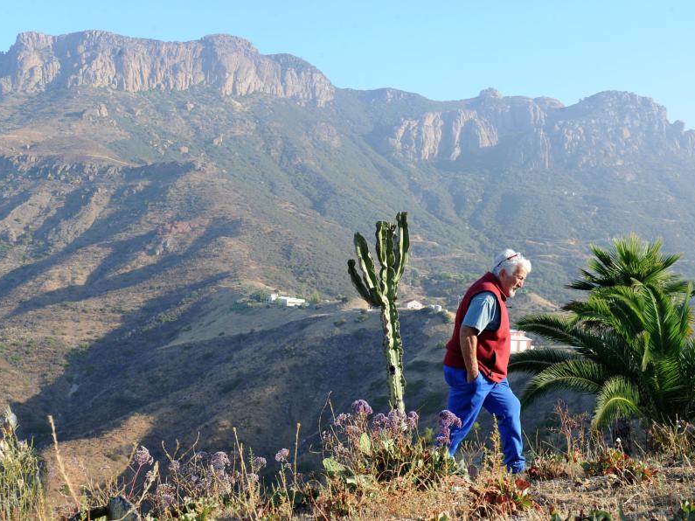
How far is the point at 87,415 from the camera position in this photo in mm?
45105

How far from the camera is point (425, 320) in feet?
172

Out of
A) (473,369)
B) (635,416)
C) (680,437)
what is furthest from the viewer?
(635,416)

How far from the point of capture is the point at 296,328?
181ft

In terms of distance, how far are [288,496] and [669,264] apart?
23.5 feet

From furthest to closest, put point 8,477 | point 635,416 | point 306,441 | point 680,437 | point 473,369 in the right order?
point 306,441, point 635,416, point 680,437, point 473,369, point 8,477

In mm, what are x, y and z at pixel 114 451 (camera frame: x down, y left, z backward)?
(9853, 12037, -34350)

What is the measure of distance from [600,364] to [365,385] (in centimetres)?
3488

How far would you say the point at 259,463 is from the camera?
4.50 m

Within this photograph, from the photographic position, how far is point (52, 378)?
174ft

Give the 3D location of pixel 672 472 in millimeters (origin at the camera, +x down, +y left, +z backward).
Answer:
(1392, -2134, -4389)

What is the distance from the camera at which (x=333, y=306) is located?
6334 centimetres

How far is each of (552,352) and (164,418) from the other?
3575cm

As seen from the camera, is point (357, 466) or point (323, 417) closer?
point (357, 466)

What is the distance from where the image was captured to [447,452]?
166 inches

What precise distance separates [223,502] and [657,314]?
4.95 meters

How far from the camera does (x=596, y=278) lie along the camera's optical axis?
9.27 metres

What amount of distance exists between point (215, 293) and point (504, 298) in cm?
6771

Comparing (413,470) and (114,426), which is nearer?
(413,470)

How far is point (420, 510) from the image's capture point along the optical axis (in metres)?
3.57

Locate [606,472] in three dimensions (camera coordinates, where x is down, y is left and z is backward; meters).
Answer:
(1.44, -1.75, -4.53)

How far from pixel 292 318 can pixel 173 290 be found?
21527 millimetres

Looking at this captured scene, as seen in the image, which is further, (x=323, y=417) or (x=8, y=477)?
(x=323, y=417)
